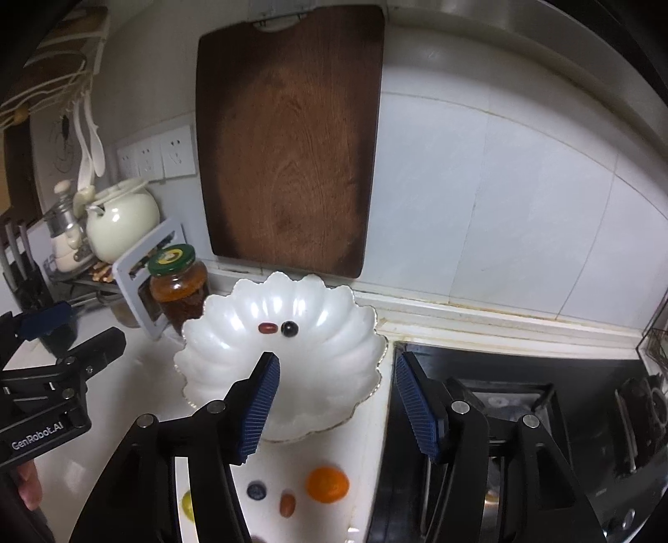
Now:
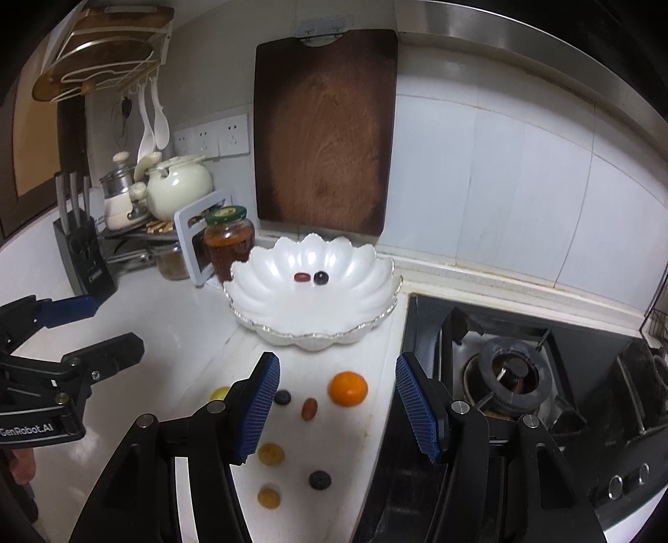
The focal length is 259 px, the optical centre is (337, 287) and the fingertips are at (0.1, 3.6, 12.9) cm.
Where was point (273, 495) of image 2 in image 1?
out of view
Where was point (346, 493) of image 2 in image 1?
out of view
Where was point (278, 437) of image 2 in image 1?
[257, 529]
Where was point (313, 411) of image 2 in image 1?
[292, 508]
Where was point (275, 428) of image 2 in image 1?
[253, 520]
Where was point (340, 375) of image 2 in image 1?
[317, 471]
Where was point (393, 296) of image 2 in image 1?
[376, 366]
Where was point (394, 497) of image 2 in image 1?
out of view
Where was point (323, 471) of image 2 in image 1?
out of view
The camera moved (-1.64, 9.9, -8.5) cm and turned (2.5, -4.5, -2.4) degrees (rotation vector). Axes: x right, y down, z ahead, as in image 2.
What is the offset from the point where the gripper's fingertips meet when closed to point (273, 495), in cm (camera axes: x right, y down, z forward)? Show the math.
In image 1: out of view, so can't triangulate
Estimated depth ≈ 18.2 cm
Right of the camera ≈ -6.2 cm
Down from the camera ≈ 20.0 cm
From the fingertips = (right, down, depth) - fingertips = (-6.2, 20.0, 18.2) - (0.1, 3.6, 12.9) = (-6.3, 16.4, 5.3) cm
Between the fingers? no
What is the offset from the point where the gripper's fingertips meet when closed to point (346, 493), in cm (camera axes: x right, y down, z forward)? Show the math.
In image 1: out of view, so can't triangulate
Estimated depth ≈ 19.9 cm
Right of the camera ≈ 0.9 cm
Down from the camera ≈ 20.9 cm
From the fingertips = (right, down, depth) - fingertips = (0.9, 20.9, 19.9) - (0.1, 3.6, 12.9) = (0.8, 17.3, 7.0) cm
Between the fingers? no
